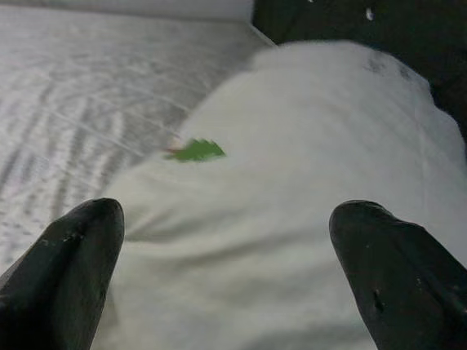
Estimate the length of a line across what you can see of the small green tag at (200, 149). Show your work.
Actual span ~ 4.5 cm
Edge pixels: (169, 151), (221, 149)
Apparent span = sqrt((221 - 169)**2 + (151 - 149)**2) = 52 px
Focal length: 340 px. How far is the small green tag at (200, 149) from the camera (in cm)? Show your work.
Distance from the camera = focal length * actual span / apparent span = 340 * 4.5 / 52 = 29.4 cm
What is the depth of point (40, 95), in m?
0.617
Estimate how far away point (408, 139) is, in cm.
27.5
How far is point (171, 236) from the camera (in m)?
0.228
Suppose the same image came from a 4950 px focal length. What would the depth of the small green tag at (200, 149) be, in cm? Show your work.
Distance from the camera = focal length * actual span / apparent span = 4950 * 4.5 / 52 = 428.4 cm
